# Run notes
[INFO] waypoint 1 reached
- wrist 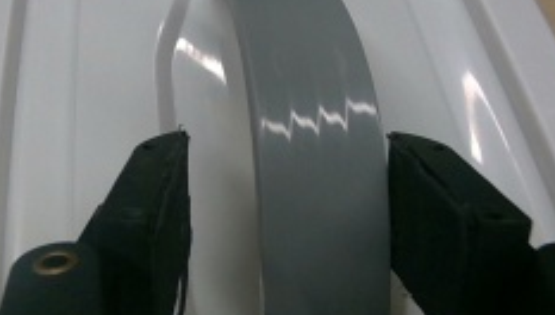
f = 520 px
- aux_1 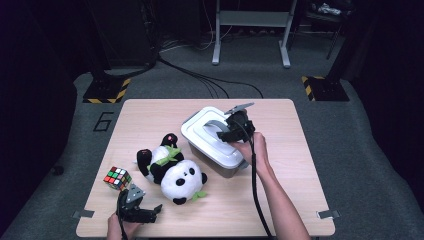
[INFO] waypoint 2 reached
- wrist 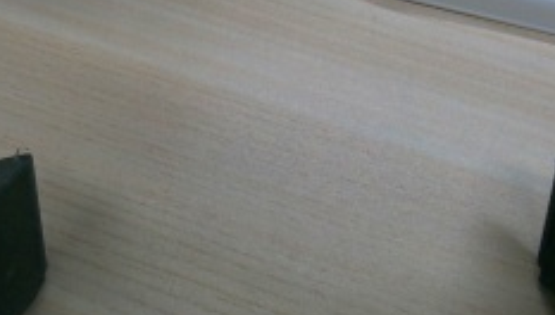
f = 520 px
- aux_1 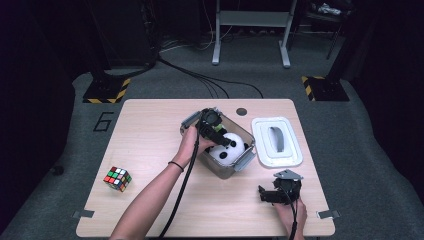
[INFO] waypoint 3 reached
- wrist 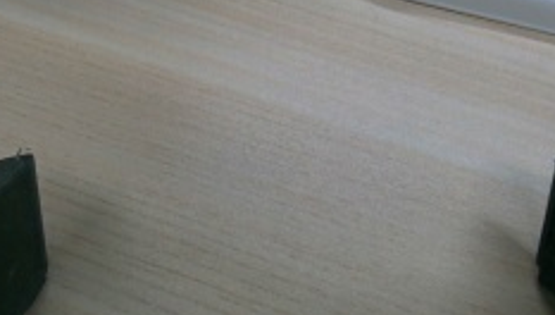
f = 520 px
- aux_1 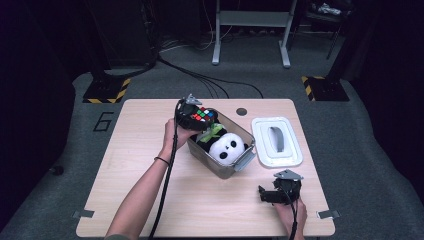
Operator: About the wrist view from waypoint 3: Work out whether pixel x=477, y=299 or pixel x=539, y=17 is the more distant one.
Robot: pixel x=539, y=17
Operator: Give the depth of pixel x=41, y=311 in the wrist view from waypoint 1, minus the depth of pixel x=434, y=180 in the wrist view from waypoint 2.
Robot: -4.9 centimetres
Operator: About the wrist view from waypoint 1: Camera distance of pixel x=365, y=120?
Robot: around 10.4 centimetres
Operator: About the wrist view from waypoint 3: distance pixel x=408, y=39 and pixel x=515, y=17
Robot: around 2.8 centimetres
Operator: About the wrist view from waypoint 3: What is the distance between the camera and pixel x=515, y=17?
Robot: around 12.8 centimetres
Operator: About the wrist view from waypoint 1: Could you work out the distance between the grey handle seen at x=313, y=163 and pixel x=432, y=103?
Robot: around 11.7 centimetres
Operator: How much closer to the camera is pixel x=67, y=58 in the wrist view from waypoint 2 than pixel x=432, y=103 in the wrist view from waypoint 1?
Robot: 8.5 centimetres
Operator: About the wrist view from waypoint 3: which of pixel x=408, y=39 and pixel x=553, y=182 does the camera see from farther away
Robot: pixel x=408, y=39
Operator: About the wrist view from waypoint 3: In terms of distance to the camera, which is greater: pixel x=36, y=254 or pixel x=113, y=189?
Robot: pixel x=113, y=189
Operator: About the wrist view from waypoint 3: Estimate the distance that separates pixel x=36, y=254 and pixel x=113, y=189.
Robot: around 2.7 centimetres
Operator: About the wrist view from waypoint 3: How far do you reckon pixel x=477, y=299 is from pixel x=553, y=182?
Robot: around 2.7 centimetres
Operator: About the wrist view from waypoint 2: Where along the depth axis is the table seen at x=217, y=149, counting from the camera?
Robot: around 10.8 centimetres
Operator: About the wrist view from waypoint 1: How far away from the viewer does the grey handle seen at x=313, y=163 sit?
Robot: around 9.8 centimetres
